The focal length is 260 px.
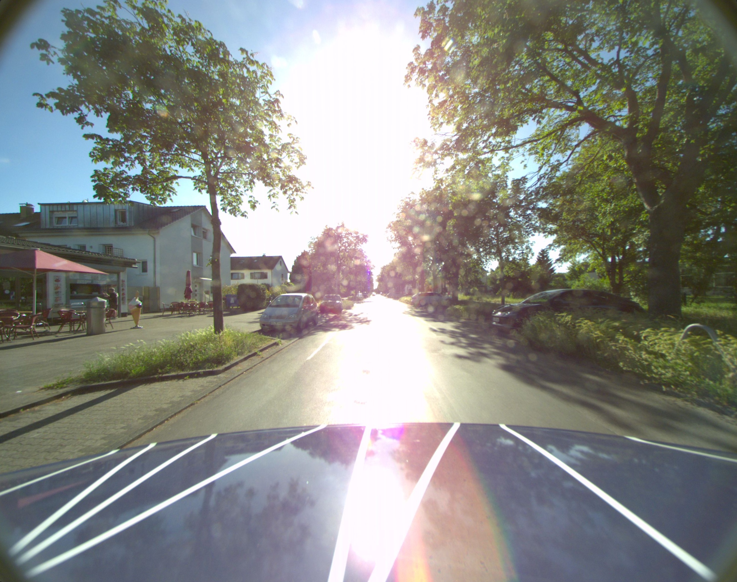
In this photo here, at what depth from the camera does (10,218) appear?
2443cm

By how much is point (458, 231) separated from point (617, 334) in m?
9.91

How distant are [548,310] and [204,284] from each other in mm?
27904

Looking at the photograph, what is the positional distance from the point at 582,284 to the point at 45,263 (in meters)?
31.0

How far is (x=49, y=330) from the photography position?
10.4 m

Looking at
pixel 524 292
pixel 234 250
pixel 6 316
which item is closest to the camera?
pixel 6 316

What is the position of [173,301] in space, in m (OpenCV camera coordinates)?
(-16.31, 0.60, 21.43)

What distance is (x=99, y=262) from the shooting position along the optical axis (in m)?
13.5

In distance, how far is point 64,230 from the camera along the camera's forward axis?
20.2 meters

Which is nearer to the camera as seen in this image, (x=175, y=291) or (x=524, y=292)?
(x=175, y=291)

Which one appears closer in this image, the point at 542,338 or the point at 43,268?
the point at 542,338

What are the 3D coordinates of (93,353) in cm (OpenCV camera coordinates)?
(-744, 161, 698)

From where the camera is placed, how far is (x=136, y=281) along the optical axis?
20260mm

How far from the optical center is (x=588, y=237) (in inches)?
643

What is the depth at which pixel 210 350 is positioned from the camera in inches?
252

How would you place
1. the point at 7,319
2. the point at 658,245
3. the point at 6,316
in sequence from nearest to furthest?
1. the point at 658,245
2. the point at 7,319
3. the point at 6,316

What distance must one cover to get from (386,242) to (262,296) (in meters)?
23.2

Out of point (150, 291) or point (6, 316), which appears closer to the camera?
point (6, 316)

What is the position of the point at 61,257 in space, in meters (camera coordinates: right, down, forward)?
(-14.16, -1.65, 11.88)

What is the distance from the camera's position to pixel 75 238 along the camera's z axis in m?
20.4

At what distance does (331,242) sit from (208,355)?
21.5 meters

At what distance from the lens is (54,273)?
10389 mm

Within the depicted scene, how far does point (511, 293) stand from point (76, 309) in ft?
119
